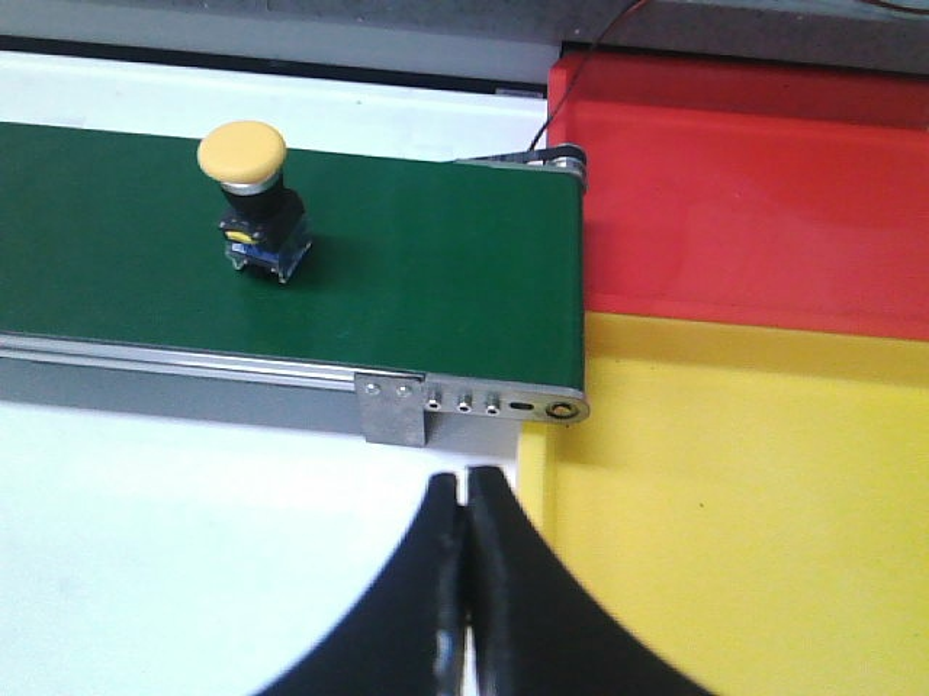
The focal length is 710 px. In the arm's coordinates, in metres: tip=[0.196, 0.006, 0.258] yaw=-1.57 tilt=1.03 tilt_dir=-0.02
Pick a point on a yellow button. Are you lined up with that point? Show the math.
Yellow button: pixel (243, 151)
Spot straight below the gripper: below the picture
Error right in the picture ≈ -0.094 m
Error up in the picture ≈ 0.207 m
Picture right, in the arm's axes = (cos(yaw), sin(yaw)) = (cos(-1.57), sin(-1.57)) = (0.001, -1.000)
Picture up, in the arm's axes = (-sin(yaw), cos(yaw)) = (1.000, 0.001)
Move = error right × picture right + error up × picture up = -0.094 × (0.001, -1.000) + 0.207 × (1.000, 0.001) = (0.207, 0.094) m
Target = tip + move = (0.196, 0.006) + (0.207, 0.094) = (0.403, 0.100) m
Distance to move = √(0.207² + 0.094²) = 0.227 m
Lined up (within 0.02 m)? 0.227 ≥ 0.02, so no
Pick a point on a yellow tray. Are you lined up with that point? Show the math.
Yellow tray: pixel (736, 499)
Spot straight below the gripper: below the picture
Error right in the picture ≈ 0.146 m
Error up in the picture ≈ 0.119 m
Picture right, in the arm's axes = (cos(yaw), sin(yaw)) = (cos(-1.57), sin(-1.57)) = (0.001, -1.000)
Picture up, in the arm's axes = (-sin(yaw), cos(yaw)) = (1.000, 0.001)
Move = error right × picture right + error up × picture up = 0.146 × (0.001, -1.000) + 0.119 × (1.000, 0.001) = (0.119, -0.146) m
Target = tip + move = (0.196, 0.006) + (0.119, -0.146) = (0.315, -0.140) m
Distance to move = √(0.119² + (-0.146)²) = 0.188 m
Lined up (within 0.02 m)? 0.188 ≥ 0.02, so no
